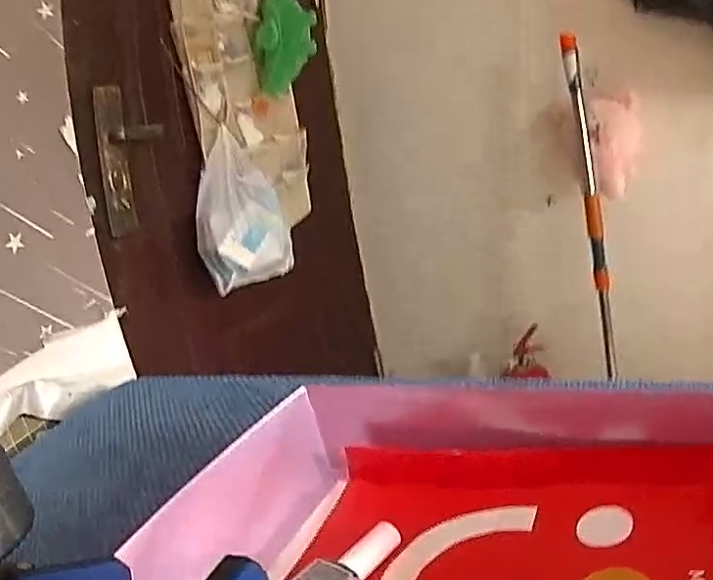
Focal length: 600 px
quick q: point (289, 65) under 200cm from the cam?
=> yes
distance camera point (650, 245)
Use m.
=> 1.26m
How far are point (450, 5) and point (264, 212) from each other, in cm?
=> 68cm
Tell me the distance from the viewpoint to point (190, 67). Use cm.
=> 109cm
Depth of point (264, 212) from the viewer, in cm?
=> 114cm
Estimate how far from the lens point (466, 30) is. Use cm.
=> 133cm
